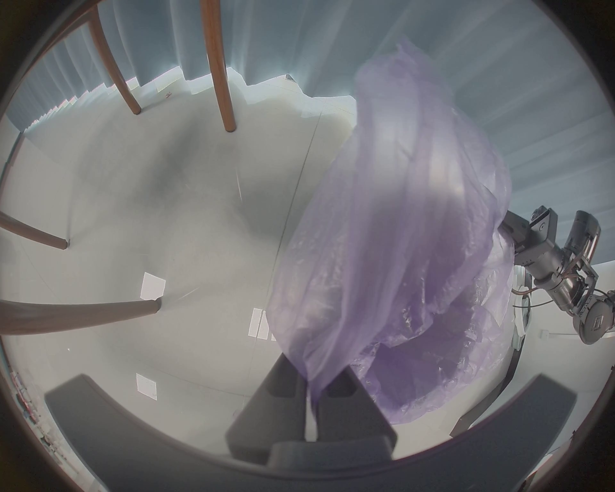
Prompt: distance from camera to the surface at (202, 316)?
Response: From where the picture was taken, the surface at (202, 316) is about 26.7 cm away.

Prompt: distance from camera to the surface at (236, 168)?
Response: From where the picture was taken, the surface at (236, 168) is about 31.9 cm away.

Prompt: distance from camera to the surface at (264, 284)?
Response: From where the picture was taken, the surface at (264, 284) is about 30.6 cm away.

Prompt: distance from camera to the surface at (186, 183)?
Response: From where the picture was taken, the surface at (186, 183) is about 29.0 cm away.

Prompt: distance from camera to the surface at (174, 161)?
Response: From where the picture was taken, the surface at (174, 161) is about 28.6 cm away.

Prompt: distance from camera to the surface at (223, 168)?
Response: From where the picture was taken, the surface at (223, 168) is about 31.1 cm away.

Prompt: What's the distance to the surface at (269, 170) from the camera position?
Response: Measured from the camera, the surface at (269, 170) is 33.5 cm away.

